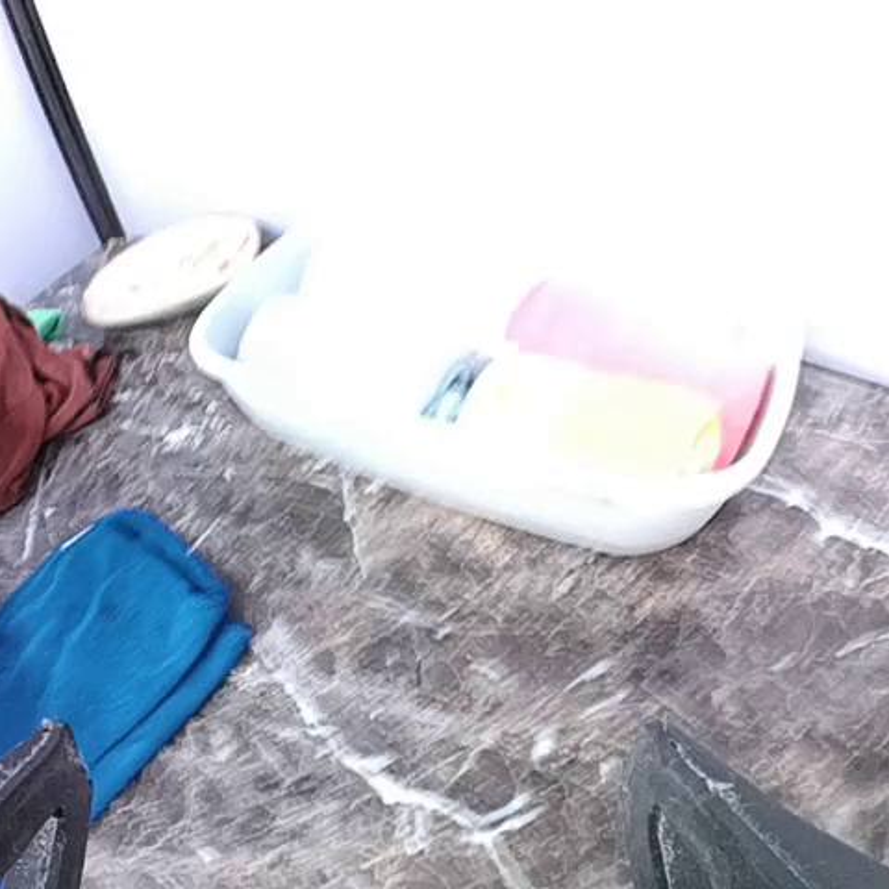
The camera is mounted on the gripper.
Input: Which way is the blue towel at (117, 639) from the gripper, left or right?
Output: left
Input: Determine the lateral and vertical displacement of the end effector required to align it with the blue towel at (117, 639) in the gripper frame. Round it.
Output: left by 13 centimeters and down by 15 centimeters
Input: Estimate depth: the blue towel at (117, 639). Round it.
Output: 33 centimeters
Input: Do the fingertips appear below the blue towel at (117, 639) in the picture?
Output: yes
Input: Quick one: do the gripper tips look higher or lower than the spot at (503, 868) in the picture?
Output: higher
